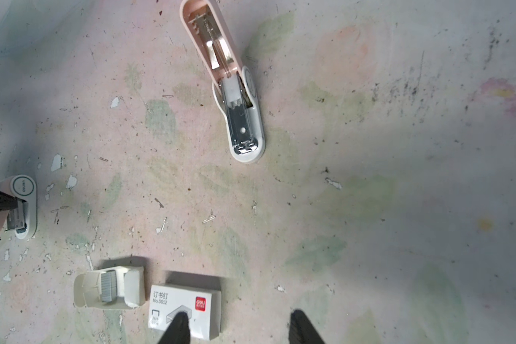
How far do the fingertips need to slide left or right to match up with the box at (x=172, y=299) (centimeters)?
Close to 4.6 centimeters left.

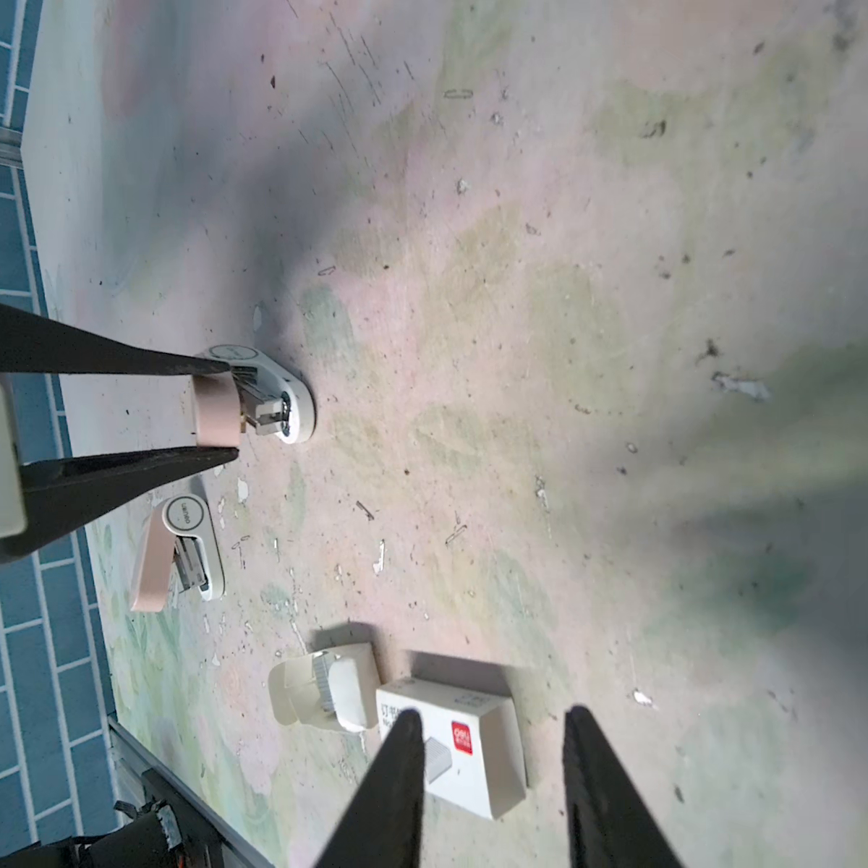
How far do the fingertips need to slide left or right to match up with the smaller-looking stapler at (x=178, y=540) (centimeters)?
Close to 19.4 centimeters left.

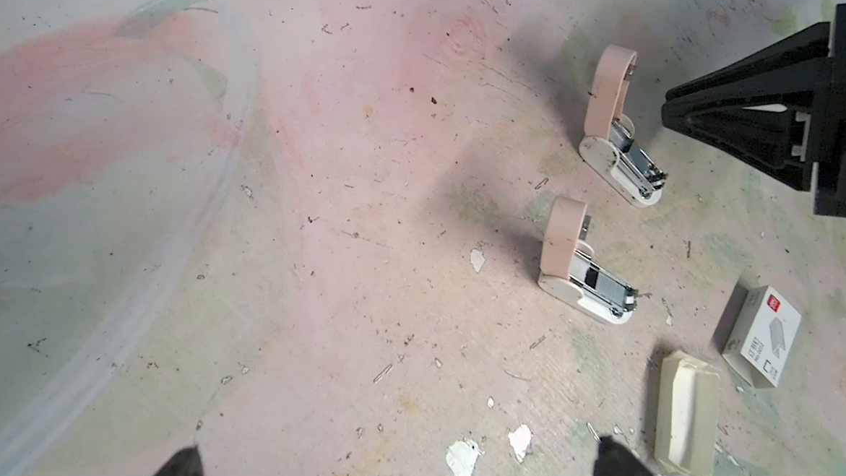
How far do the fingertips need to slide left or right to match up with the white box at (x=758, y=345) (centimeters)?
Close to 23.6 centimeters right.

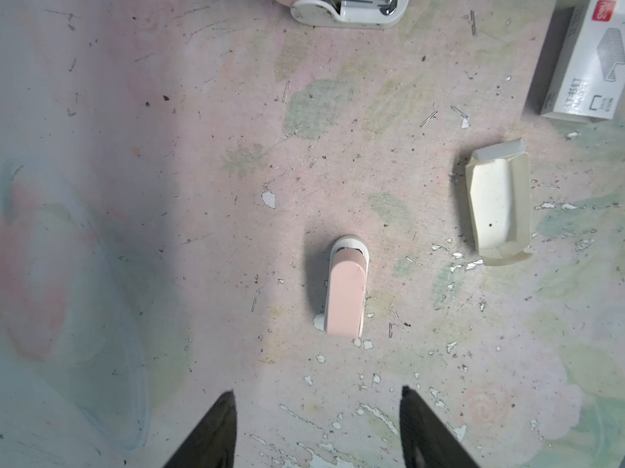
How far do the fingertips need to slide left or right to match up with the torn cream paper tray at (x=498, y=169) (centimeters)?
Close to 11.1 centimeters right.

